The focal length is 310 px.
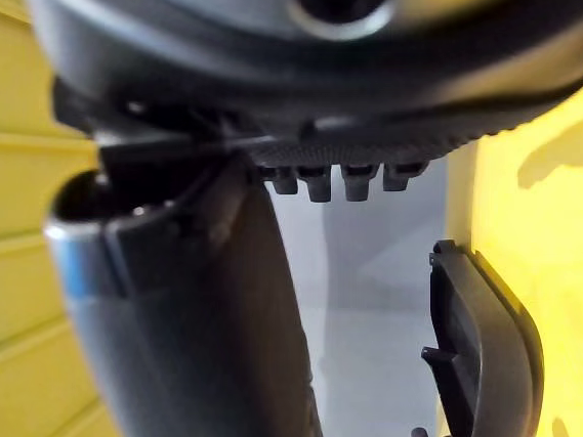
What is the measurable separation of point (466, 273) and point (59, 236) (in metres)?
0.319

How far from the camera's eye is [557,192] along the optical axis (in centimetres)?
17.8

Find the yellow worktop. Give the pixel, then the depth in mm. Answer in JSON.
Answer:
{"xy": [579, 287], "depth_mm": 152}

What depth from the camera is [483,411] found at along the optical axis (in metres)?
0.202

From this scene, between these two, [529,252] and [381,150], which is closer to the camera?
[381,150]

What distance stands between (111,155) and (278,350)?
49 millimetres

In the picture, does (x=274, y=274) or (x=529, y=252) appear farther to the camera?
(x=529, y=252)

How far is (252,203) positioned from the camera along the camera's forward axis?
0.066 metres

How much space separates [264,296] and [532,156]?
236 mm

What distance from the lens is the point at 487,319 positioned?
0.223 m

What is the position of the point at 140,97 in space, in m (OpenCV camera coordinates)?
(-0.025, -0.020, 0.054)

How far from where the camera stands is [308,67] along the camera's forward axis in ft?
0.160

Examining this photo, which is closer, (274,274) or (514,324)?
(274,274)

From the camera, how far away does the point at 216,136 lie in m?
0.060

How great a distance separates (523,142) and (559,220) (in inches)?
3.08

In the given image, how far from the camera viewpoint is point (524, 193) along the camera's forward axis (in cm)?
21.9

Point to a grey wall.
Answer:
(363,287)

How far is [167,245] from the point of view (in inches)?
1.81

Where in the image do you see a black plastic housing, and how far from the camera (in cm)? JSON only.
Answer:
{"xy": [487, 359], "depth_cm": 20.3}

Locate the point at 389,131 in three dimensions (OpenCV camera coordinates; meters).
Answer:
(0.020, -0.017, 0.062)
